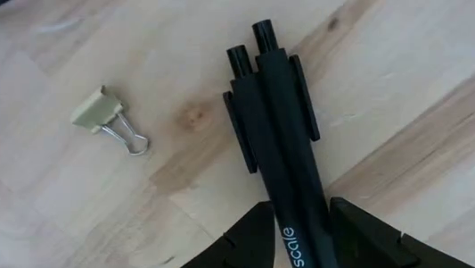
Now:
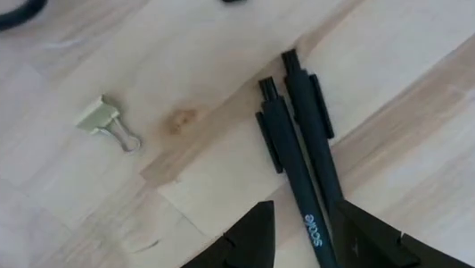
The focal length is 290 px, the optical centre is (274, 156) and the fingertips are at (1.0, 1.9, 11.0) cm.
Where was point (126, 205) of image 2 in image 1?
[135, 214]
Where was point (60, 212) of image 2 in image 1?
[64, 221]
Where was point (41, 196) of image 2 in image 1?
[44, 204]
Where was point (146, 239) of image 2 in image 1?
[159, 255]
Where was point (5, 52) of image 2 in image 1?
out of view
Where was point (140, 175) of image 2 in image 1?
[150, 180]
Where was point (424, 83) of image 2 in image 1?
out of view
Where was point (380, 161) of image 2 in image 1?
[441, 164]
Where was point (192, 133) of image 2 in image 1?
[209, 131]
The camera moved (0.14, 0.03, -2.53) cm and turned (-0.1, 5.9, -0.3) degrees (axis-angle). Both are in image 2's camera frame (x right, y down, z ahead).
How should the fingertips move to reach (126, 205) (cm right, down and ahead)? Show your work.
Match in image 1: (135, 214)
Lens distortion: small
Without the rotation = (135, 214) rotated by (0.1, -5.9, 0.3) degrees = (96, 216)
Disparity in x = 96 - 126 = -30 px
Pixels from centre = 96 - 274 = -178 px
Depth = (focal length · move right - pixels from centre · move ahead) / disparity = (290 · 0.14 - (-178) · (-2.53)) / (-30) = (40.6 - 450.34) / (-30) = -409.74 / (-30) = 13.7 cm
Right of the camera = (x - centre x) · depth / focal length = (126 - 274) · 13.7 / 290 = -7.0 cm
Down from the camera = (y - centre y) · depth / focal length = (205 - 156) · 13.7 / 290 = 2.3 cm
Offset = (right, down, depth) - fingertips = (-7.0, 2.3, 13.7) - (1.0, 1.9, 11.0) = (-8.0, 0.4, 2.7) cm
Between the fingers? no
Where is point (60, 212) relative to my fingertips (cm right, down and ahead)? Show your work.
Match in image 1: (64, 221)
Lens distortion: small
Without the rotation = (64, 221) rotated by (0.1, -5.9, 0.3) degrees = (14, 225)
Disparity in x = 14 - 60 = -46 px
Pixels from centre = 14 - 274 = -260 px
Depth = (focal length · move right - pixels from centre · move ahead) / disparity = (290 · 0.14 - (-260) · (-2.53)) / (-46) = (40.6 - 657.8) / (-46) = -617.2 / (-46) = 13.4 cm
Right of the camera = (x - centre x) · depth / focal length = (60 - 274) · 13.4 / 290 = -9.9 cm
Down from the camera = (y - centre y) · depth / focal length = (212 - 156) · 13.4 / 290 = 2.6 cm
Offset = (right, down, depth) - fingertips = (-9.9, 2.6, 13.4) - (1.0, 1.9, 11.0) = (-10.9, 0.7, 2.4) cm
Between the fingers? no
